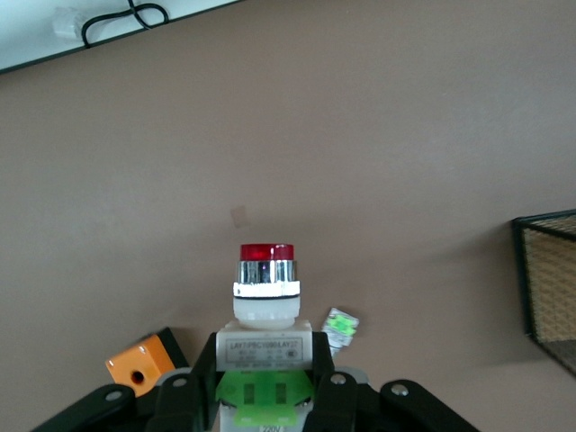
Input: Is it the case that the spot at x=417, y=357 is closer to the camera than the red button? (yes/no)
(Use "missing" if it's out of view.)
Output: no
Input: What's the depth of the spot at x=495, y=45 in this frame?
Output: 16.4 inches
Input: Tell me the distance from the camera to the orange box. (Use "missing" if it's out of view.)
Output: 18.9 inches
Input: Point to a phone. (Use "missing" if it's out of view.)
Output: missing
